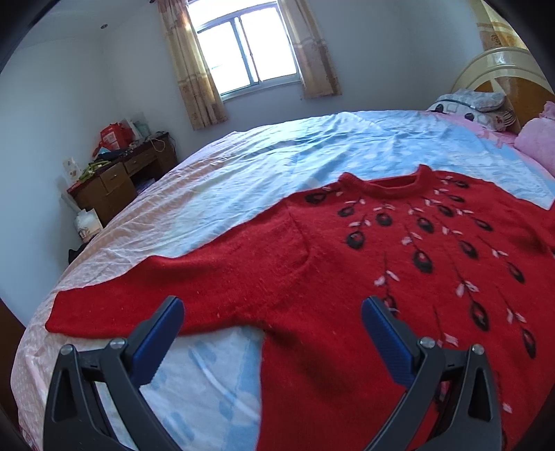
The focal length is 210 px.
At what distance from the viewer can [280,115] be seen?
1.77m

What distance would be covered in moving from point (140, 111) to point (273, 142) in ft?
7.20

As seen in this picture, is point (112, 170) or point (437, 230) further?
point (112, 170)

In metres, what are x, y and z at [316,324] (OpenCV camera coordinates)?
(0.032, 0.062, 0.139)

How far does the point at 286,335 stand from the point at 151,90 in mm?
2619

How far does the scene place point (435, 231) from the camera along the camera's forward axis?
0.574 ft

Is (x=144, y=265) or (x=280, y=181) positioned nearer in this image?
(x=144, y=265)

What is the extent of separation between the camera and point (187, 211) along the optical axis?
1.268 feet

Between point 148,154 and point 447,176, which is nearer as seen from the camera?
point 447,176

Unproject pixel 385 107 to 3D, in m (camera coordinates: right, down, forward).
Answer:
(1.064, -1.207, 1.489)

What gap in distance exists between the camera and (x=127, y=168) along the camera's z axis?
1.42 meters

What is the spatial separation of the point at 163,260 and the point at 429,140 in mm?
657

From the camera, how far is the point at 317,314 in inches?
5.72

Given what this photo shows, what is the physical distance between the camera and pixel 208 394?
11.8 centimetres

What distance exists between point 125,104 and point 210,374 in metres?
2.88

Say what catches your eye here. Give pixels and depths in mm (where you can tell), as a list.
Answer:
- window [243,49]
- red sweater [347,271]: 173 mm

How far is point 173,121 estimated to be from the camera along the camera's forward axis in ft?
6.11

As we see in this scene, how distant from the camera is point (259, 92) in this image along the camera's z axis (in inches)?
65.71
